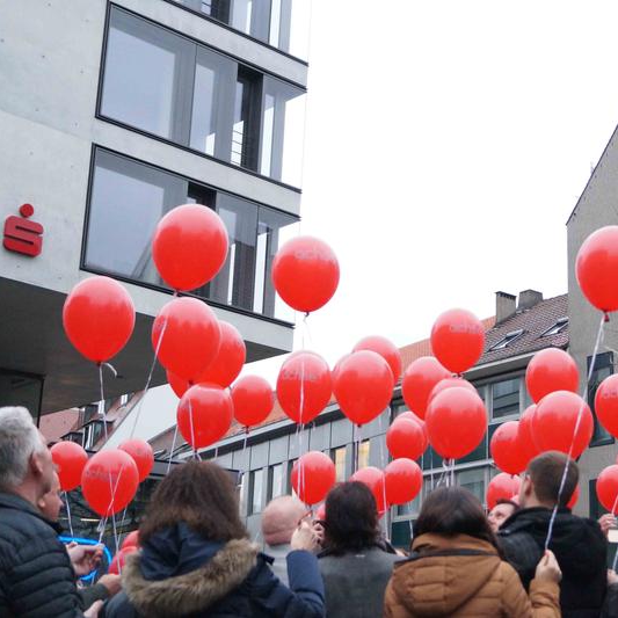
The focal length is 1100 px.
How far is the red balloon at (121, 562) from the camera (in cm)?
757.6
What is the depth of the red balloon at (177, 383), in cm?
980.5
